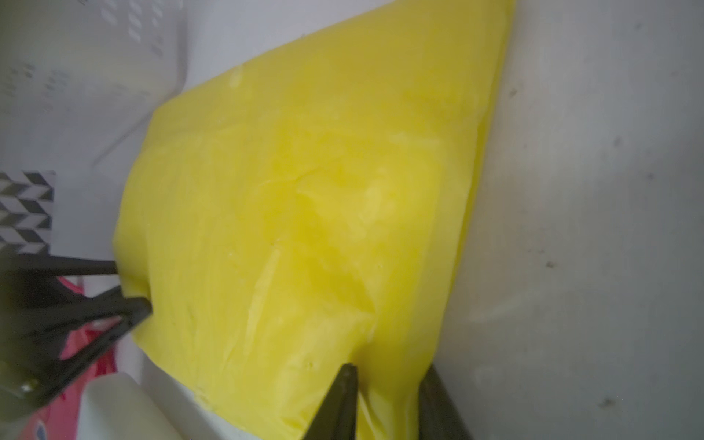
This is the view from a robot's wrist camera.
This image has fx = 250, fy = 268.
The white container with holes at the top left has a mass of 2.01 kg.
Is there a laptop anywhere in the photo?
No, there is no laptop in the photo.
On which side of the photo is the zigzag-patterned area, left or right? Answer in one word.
Left
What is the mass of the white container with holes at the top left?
The white container with holes has a mass of 2.01 kg.
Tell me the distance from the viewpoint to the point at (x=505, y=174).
0.083 metres.
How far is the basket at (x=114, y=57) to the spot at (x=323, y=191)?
0.223 metres.
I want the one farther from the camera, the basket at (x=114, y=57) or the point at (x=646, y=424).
The basket at (x=114, y=57).
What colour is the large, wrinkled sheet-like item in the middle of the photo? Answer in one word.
Yellow
